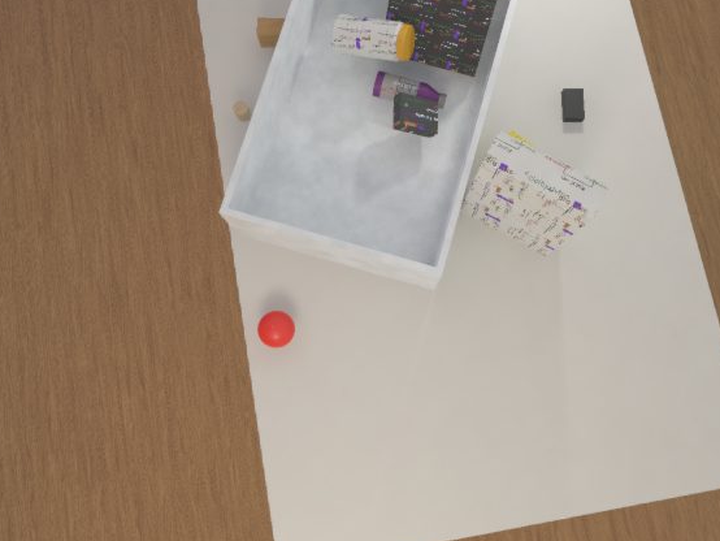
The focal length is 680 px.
**Question:** Depth-wise, which is further back, the spot at 131,455 or the spot at 395,252?
**Answer:** The spot at 131,455

**Question:** Find the real distance, not the image one, between the spot at 464,34 and the box located at 572,105.
**Answer:** Around 0.26 meters

**Question:** What depth would a depth sensor at the camera report for the box located at 572,105?
**Answer:** Around 1.36 meters

